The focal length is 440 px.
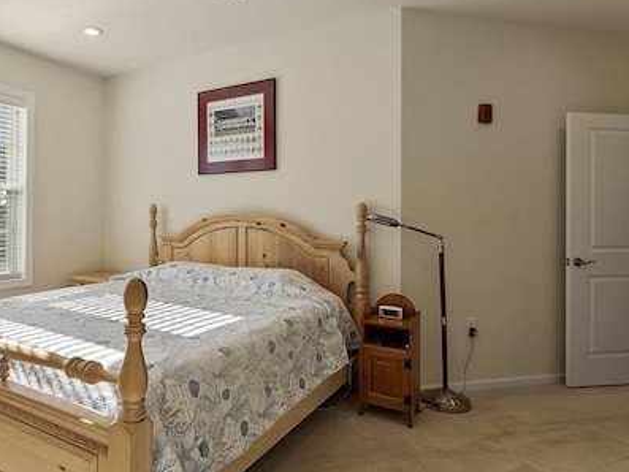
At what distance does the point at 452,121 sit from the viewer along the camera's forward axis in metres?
3.22

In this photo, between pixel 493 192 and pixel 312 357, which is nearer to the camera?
pixel 312 357

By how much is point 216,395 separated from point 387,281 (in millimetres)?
1735

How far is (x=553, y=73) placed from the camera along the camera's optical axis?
3.49 meters

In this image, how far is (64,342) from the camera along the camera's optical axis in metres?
1.73

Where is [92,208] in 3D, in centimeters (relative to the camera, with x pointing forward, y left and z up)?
(418, 226, 28)

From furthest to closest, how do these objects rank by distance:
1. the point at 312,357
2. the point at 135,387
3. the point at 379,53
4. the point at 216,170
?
the point at 216,170 > the point at 379,53 > the point at 312,357 > the point at 135,387

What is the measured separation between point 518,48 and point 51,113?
390 cm

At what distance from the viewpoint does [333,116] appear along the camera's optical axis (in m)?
3.24

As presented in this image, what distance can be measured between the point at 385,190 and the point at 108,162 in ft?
9.41

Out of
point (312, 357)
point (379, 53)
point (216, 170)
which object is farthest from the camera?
point (216, 170)

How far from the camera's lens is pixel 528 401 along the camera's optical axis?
10.5 feet

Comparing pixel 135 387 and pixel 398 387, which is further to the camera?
pixel 398 387

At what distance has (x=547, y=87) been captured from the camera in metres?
3.47

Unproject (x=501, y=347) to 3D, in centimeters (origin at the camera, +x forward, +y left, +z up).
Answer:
(342, -130, -79)

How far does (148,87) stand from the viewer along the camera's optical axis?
13.1ft

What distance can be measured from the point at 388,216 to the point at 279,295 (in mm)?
929

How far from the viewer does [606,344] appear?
3.57 m

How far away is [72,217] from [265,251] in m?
2.06

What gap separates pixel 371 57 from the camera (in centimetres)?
311

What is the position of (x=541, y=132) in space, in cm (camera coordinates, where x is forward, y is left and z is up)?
(346, -162, 77)

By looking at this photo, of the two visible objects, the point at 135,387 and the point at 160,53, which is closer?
the point at 135,387

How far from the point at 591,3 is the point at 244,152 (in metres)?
2.55
